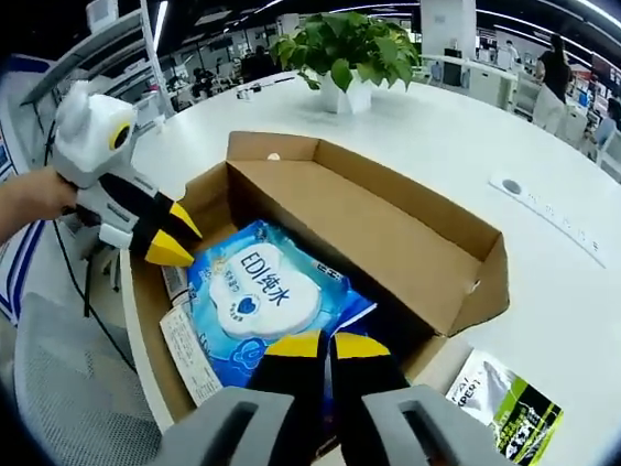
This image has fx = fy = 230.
distance camera to the blue wipes pack at <243, 294> = 16.5 cm
measured distance the flat white carton at <183, 349> to the open cardboard shoe box at <414, 246> = 20.7 cm
distance the blue wipes pack at <243, 294> to the potted plant at <347, 51> = 52.8 cm
direct distance the surface at <248, 321>–the surface at <135, 227> = 12.8 cm
the flat white carton at <183, 349> camera range = 14.1 cm
the open cardboard shoe box at <414, 246> camera distance = 18.6 cm
distance from camera to the surface at <373, 80> = 45.6 cm
